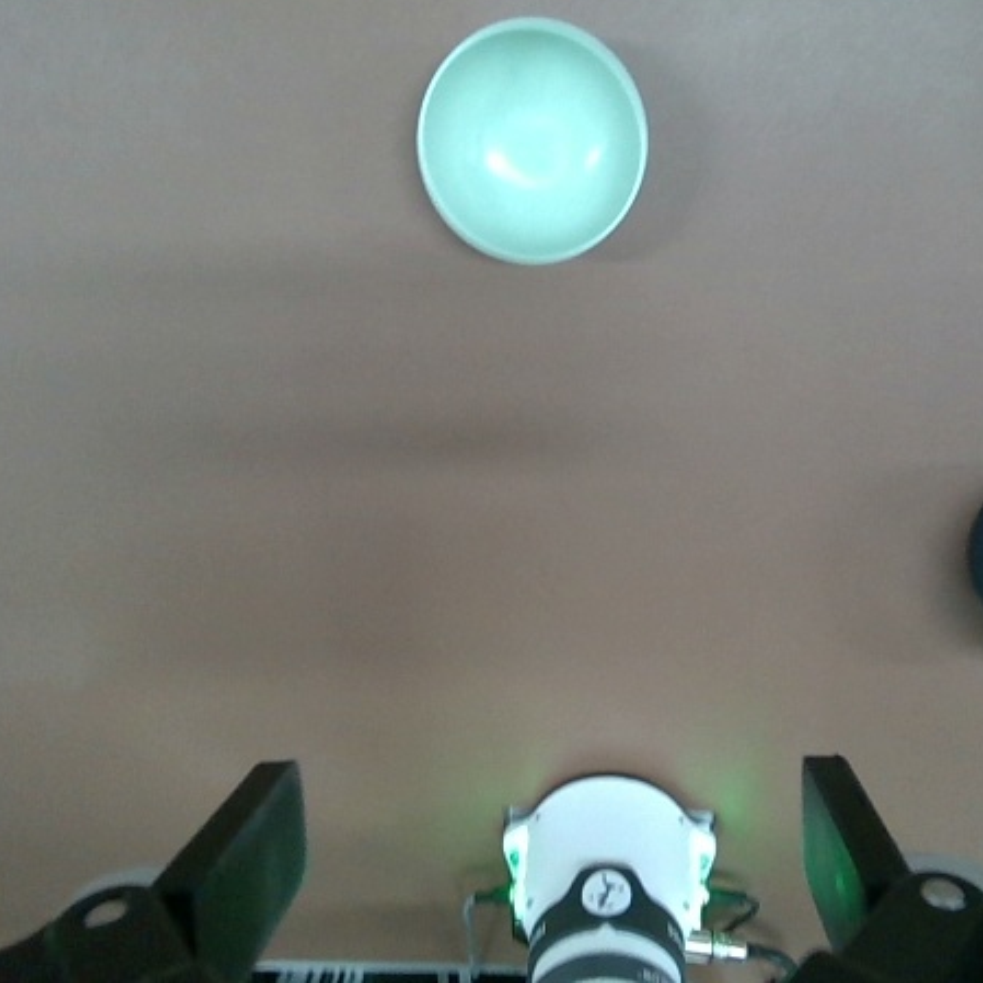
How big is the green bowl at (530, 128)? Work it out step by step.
Actual span: about 14.3 cm
Edge pixels: (533, 18), (533, 263)
Span in pixels = 263 - 18 = 245 px
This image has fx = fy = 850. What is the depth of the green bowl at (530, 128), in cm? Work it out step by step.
Distance from the camera = focal length * actual span / span in pixels = 850 * 14.3 / 245 = 49.6 cm
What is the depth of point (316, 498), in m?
0.645
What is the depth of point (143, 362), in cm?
60.8
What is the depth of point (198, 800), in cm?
76.6
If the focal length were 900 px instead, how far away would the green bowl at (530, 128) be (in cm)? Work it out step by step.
Distance from the camera = focal length * actual span / span in pixels = 900 * 14.3 / 245 = 52.5 cm
